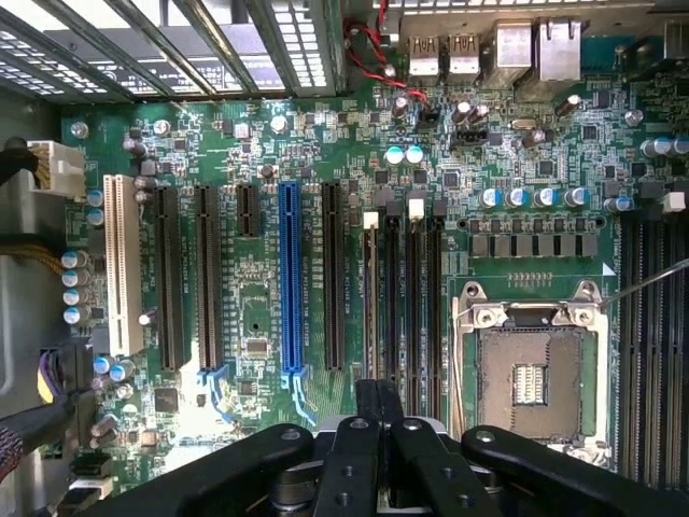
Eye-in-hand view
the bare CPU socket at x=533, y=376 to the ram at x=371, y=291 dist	0.090 metres
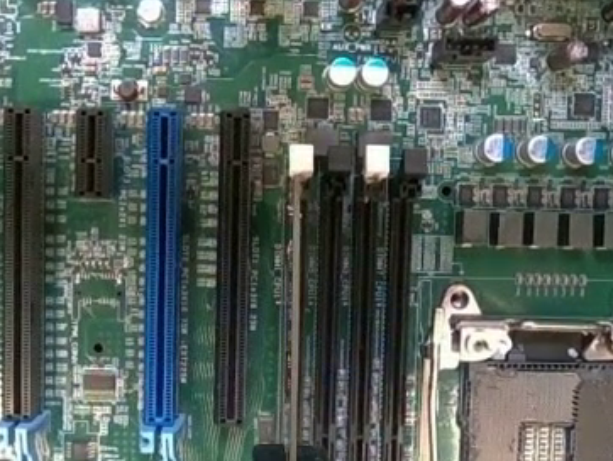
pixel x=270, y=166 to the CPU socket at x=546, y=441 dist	0.117 metres
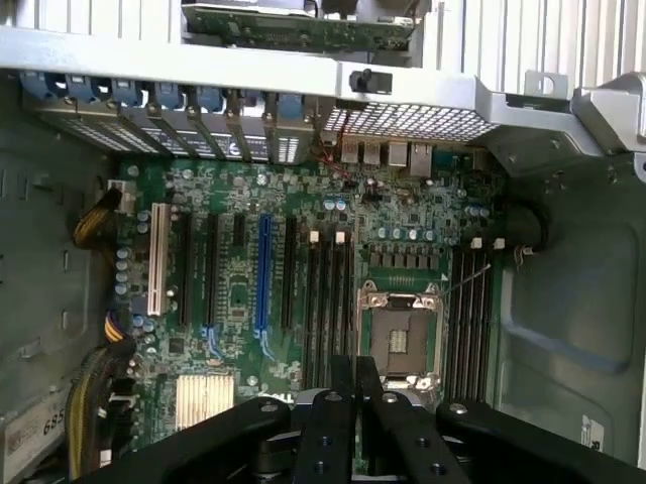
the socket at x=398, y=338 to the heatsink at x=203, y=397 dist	0.167 metres
